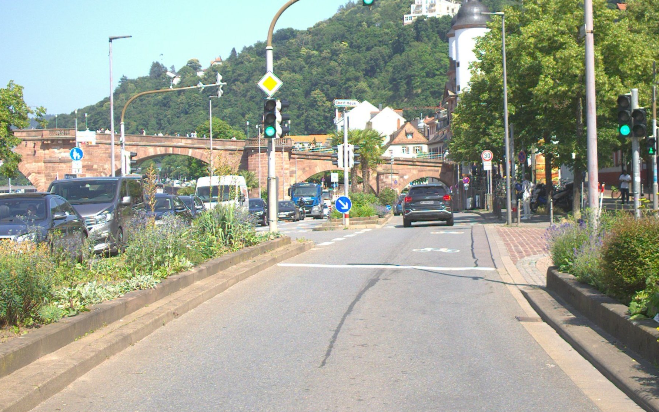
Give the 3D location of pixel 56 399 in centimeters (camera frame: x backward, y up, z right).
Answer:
(-848, -128, -183)

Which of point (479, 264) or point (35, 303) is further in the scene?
point (479, 264)

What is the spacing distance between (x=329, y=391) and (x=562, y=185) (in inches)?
1725

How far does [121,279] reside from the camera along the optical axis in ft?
50.8

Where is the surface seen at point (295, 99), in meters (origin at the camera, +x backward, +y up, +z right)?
(-27.41, 2.29, -0.73)

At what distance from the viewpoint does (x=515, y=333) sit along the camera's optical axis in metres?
12.8

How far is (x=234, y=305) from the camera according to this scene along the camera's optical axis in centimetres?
1510

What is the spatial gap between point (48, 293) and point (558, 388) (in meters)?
4.77

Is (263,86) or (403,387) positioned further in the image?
(263,86)

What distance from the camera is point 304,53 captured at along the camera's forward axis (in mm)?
27365

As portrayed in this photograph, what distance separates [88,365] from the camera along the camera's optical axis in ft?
31.7

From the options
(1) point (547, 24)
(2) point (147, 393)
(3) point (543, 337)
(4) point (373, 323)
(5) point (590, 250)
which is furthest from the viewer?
(1) point (547, 24)

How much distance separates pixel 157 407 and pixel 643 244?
5448mm

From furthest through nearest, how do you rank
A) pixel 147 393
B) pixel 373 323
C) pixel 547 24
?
pixel 547 24 > pixel 373 323 > pixel 147 393

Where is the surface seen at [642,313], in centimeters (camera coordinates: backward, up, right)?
(-1108, -93, 273)

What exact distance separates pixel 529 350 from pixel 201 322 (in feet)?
12.1

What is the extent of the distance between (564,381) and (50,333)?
4288 mm

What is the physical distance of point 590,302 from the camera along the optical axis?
45.8ft

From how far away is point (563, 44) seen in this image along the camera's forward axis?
1712 inches

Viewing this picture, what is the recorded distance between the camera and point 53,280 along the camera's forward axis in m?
11.3

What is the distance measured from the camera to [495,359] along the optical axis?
10.9m

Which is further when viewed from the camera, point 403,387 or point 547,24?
point 547,24

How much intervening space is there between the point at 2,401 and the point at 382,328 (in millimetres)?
5554
